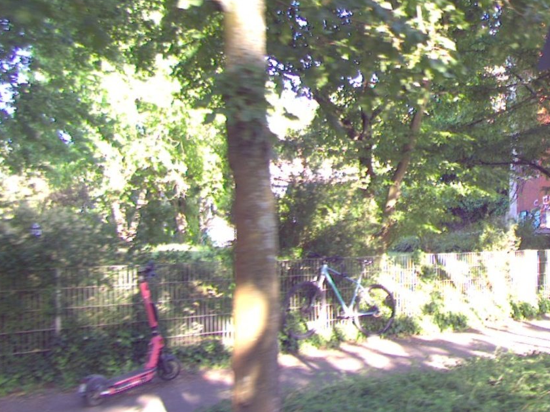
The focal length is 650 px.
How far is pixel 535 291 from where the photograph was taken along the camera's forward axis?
39.2 ft

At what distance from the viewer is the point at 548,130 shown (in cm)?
1362

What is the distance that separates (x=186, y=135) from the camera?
34.9 metres

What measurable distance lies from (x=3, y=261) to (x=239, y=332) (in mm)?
3200

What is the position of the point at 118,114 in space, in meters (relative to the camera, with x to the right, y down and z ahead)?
(-6.53, -3.78, 29.62)

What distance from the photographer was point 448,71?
3474 mm

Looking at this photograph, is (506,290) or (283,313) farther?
(506,290)

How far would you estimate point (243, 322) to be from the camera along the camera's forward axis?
9.48 meters

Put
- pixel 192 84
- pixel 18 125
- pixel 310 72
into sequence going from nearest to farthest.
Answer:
pixel 310 72 < pixel 18 125 < pixel 192 84

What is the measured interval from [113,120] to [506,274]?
22.7 metres

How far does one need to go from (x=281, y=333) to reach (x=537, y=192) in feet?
66.8

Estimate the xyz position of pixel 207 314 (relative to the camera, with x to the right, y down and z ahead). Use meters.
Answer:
(-0.90, 1.46, 9.30)

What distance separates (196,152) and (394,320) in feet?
83.5

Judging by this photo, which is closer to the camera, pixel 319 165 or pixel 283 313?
pixel 283 313

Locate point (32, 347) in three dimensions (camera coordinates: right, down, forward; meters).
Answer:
(-2.41, 1.39, 7.05)

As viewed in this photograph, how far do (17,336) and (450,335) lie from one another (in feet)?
17.9

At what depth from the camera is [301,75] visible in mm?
4385

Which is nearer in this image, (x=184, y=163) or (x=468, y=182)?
(x=468, y=182)

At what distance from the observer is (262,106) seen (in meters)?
3.19

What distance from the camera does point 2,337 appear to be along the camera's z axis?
23.4 ft

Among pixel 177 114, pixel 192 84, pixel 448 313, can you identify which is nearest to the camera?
pixel 448 313

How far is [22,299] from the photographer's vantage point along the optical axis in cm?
702

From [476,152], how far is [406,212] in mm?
3431
